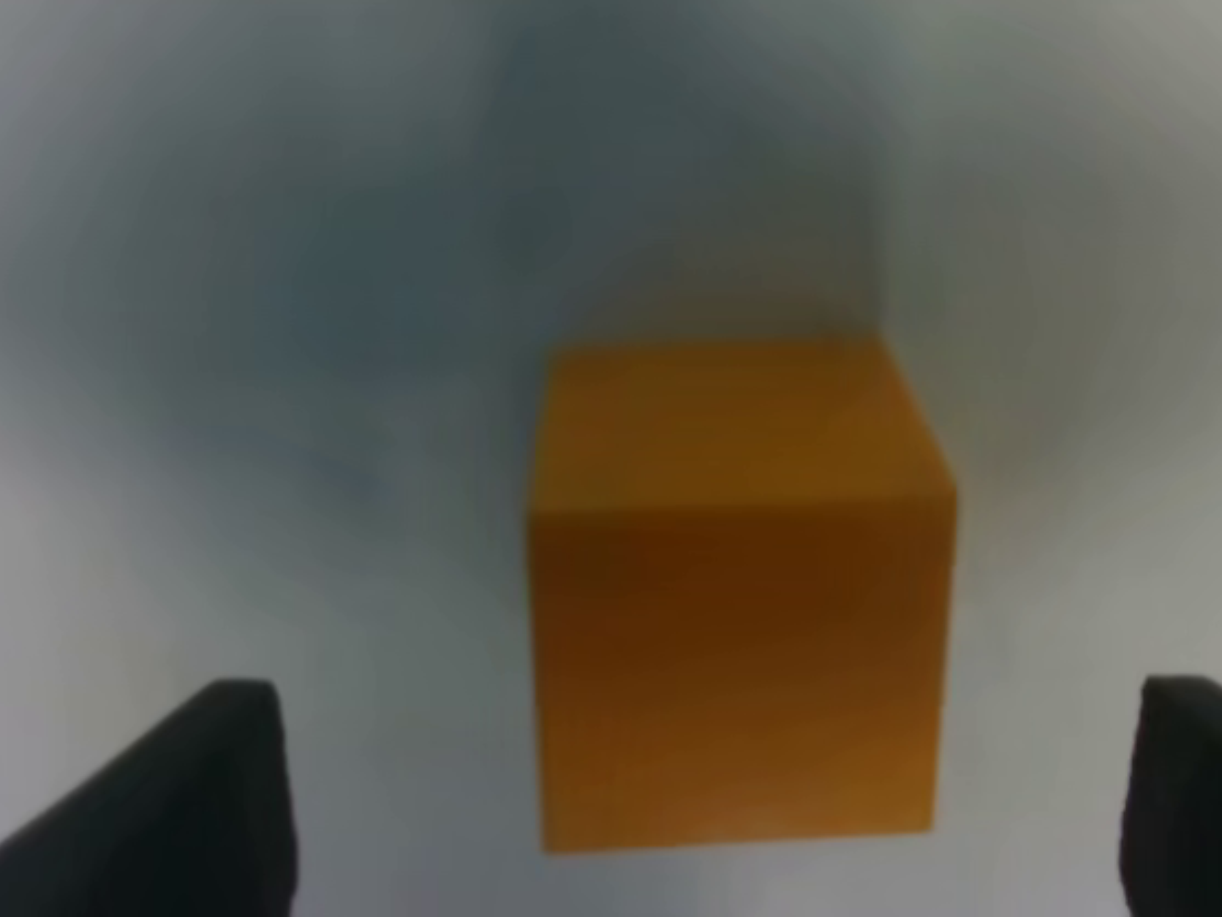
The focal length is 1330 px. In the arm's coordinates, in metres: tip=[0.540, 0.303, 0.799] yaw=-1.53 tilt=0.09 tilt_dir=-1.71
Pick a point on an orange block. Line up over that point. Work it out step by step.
Orange block: pixel (742, 505)
Going straight down, the gripper lands at: (722, 713)
Gap right in the image ~ 0.002 m
Gap up in the image ~ 0.022 m
Image right, in the arm's axes = (cos(yaw), sin(yaw)) = (cos(-1.53), sin(-1.53)) = (0.041, -0.999)
Image up, in the arm's axes = (-sin(yaw), cos(yaw)) = (0.999, 0.041)
Move = gap right * image right + gap up * image up = 0.002 * (0.041, -0.999) + 0.022 * (0.999, 0.041) = (0.022, -0.001) m
New position = tip + move = (0.540, 0.303) + (0.022, -0.001) = (0.562, 0.302) m
Length of the move = sqrt(0.022**2 + (-0.001)**2) = 0.022 m
Lined up to begin with (within 0.02 m)? 0.022 >= 0.02, so no
